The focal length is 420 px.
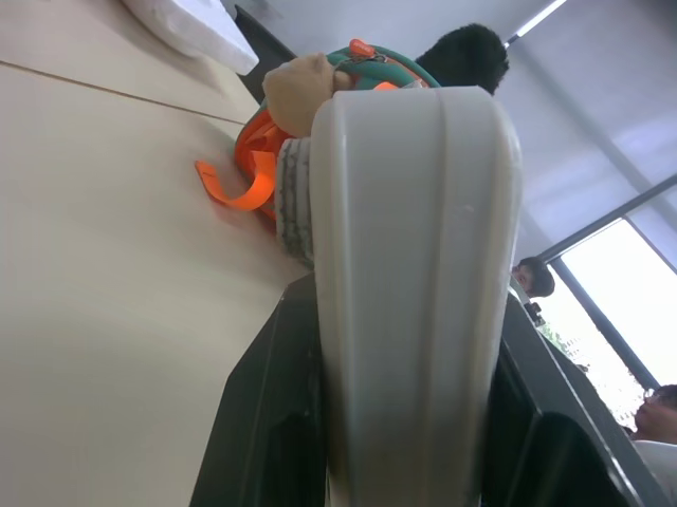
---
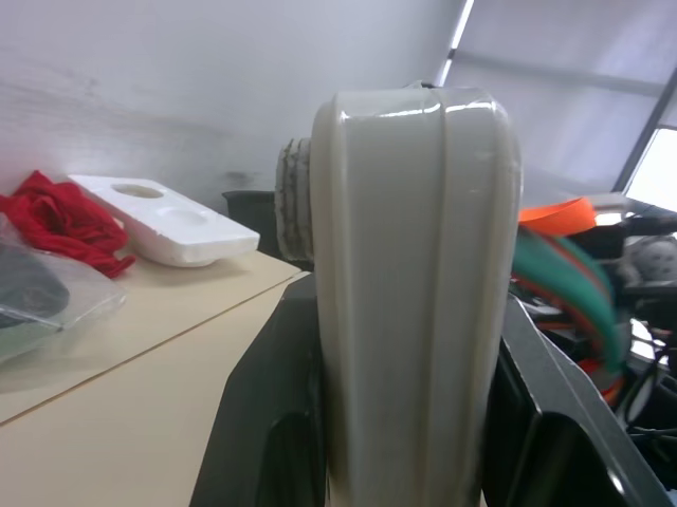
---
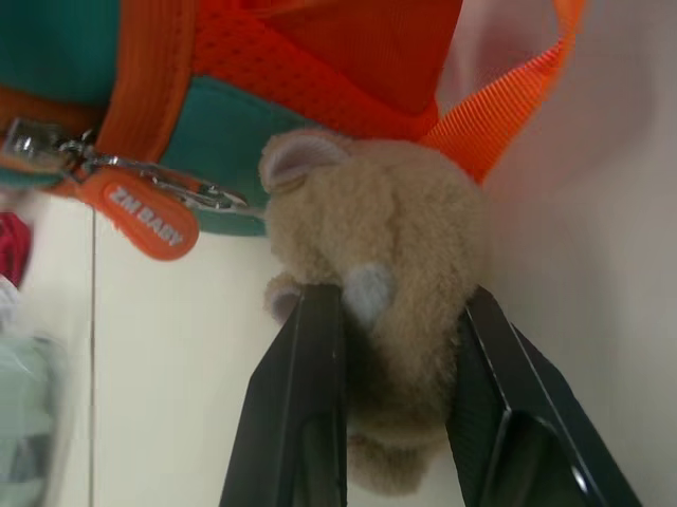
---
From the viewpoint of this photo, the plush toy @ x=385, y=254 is 0.074 metres away.
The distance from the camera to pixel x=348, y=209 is 0.078 metres.
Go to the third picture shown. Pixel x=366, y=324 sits 0.074 metres from the camera.
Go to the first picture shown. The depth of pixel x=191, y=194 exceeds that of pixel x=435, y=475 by 0.236 metres.
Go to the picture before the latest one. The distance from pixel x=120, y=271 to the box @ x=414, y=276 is 0.508 metres.
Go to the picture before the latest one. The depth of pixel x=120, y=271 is 0.488 metres.
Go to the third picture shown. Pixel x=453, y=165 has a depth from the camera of 0.089 metres.
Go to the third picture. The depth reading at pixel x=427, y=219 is 0.076 metres.
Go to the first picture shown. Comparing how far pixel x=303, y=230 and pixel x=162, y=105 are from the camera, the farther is pixel x=162, y=105.
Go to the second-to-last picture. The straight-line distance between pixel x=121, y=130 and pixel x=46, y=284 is 0.453 metres.
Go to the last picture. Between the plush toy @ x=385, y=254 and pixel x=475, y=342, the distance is 0.021 metres.
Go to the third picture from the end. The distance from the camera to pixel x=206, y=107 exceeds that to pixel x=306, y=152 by 0.333 metres.
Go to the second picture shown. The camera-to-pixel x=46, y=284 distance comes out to 0.355 metres.
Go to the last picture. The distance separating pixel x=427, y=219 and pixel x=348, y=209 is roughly 0.015 metres.
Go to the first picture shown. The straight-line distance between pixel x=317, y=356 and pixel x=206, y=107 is 0.391 metres.
